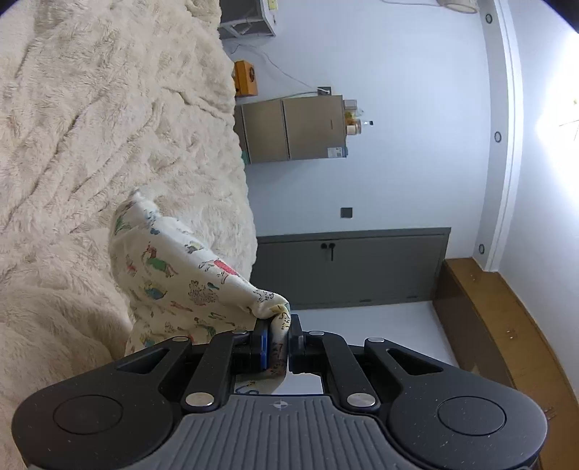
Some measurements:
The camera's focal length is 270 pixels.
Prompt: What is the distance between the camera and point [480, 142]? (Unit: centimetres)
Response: Its depth is about 170 cm.

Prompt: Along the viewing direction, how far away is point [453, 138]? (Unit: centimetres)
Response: 173 cm or so.

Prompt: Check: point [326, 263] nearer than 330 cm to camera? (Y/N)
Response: Y.

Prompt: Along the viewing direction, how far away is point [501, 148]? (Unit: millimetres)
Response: 1555 mm or so.

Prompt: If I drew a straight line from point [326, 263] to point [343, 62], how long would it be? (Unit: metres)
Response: About 1.68 m.

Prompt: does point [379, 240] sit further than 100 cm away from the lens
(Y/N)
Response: Y.

